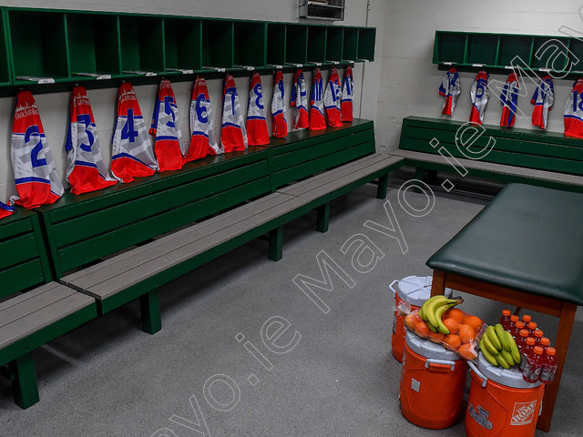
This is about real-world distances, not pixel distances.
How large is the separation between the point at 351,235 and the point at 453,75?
2729mm

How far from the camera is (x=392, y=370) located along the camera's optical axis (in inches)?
122

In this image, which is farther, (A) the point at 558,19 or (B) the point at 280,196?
(A) the point at 558,19

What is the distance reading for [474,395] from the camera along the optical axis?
2.48 metres

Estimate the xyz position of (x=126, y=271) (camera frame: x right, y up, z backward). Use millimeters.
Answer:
(-953, -307, -3195)

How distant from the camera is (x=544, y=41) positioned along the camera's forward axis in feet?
19.8

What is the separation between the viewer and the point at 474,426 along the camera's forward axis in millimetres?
2501

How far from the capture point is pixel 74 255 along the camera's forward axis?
3.17m

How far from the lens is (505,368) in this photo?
2.35m

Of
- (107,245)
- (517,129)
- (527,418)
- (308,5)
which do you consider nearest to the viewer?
(527,418)

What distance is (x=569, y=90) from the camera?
6.04 meters

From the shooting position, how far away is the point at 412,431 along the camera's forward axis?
8.56ft

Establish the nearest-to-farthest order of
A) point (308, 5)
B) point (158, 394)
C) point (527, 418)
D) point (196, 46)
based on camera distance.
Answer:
1. point (527, 418)
2. point (158, 394)
3. point (196, 46)
4. point (308, 5)

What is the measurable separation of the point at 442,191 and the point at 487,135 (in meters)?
0.83

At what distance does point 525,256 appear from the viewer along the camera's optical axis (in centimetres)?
270

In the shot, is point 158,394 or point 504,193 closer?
point 158,394

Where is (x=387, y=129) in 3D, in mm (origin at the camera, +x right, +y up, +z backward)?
(1261, 1165, -7248)

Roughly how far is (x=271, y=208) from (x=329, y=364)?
5.27 ft

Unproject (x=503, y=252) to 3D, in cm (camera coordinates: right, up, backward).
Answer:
(105, -17, -273)

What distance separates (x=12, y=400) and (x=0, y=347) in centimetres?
46

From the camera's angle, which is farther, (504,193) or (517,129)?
(517,129)

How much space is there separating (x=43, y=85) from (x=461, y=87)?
494cm

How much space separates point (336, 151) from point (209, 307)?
8.60 feet
